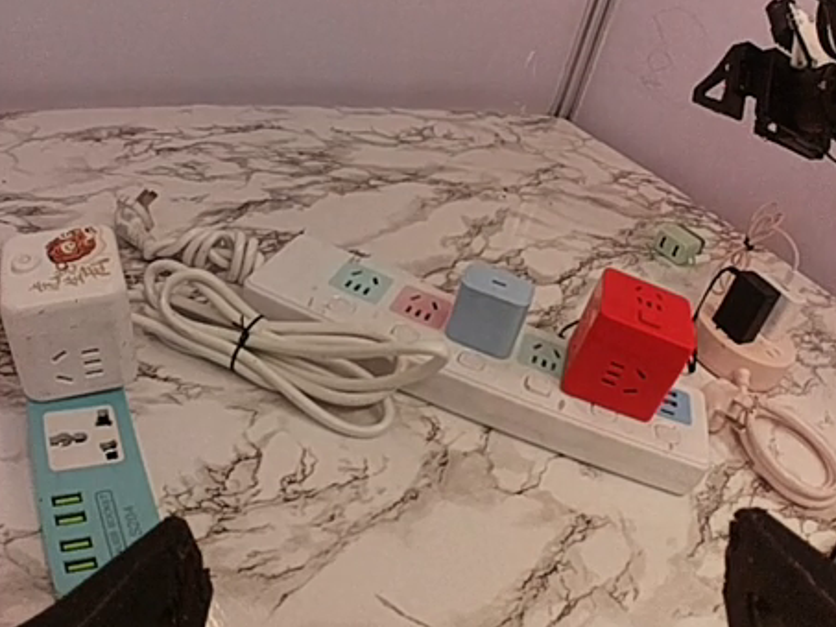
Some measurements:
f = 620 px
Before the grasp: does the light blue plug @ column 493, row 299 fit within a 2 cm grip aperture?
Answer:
no
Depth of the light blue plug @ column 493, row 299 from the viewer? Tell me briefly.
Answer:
Roughly 34.7 cm from the viewpoint.
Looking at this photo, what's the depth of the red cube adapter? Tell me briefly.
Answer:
Looks like 32.7 cm.
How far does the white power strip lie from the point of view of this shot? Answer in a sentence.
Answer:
The white power strip sits about 37.9 cm away.
